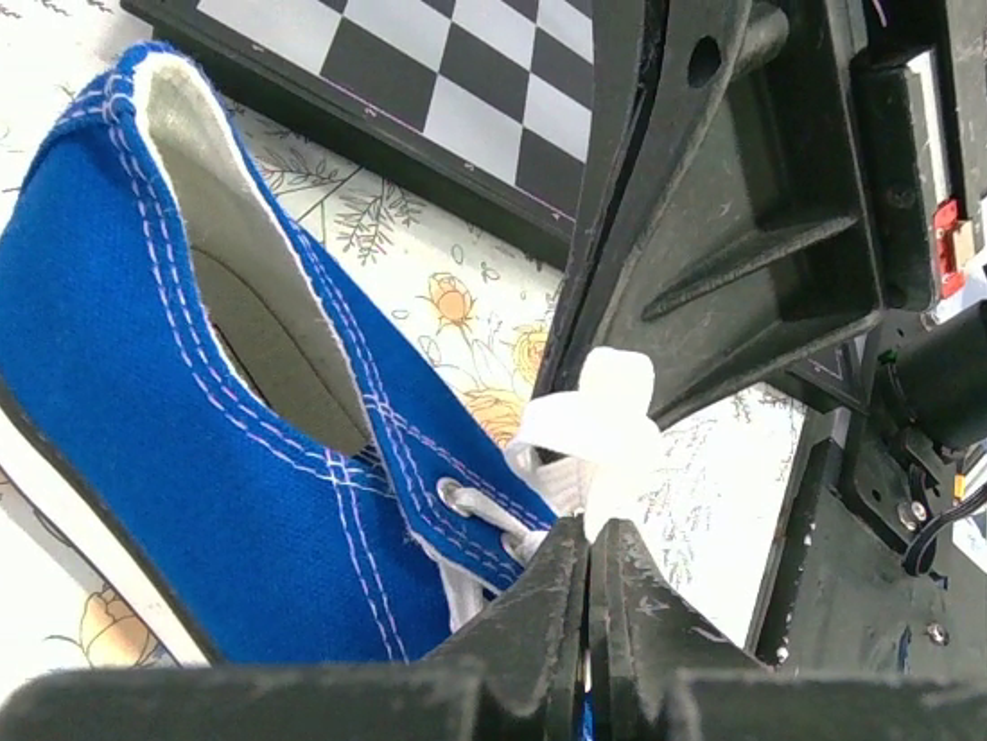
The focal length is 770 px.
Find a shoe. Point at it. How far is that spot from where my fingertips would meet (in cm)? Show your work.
Where the fingertips would meet: at (599, 535), depth ≈ 14.9 cm
Shoe: at (212, 413), depth ≈ 13.4 cm
Ahead = object depth − fingertip depth = 13.4 − 14.9 = -1.5 cm
Right of the fingertips ≈ -6.7 cm
Down from the fingertips ≈ -2.3 cm
Straight-line distance = √(ahead² + right² + down²) = √((-1.5)² + (-6.7)² + (-2.3)²) = 7.2 cm
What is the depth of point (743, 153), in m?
0.152
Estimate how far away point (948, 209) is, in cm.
15.5
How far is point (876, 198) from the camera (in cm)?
15.4
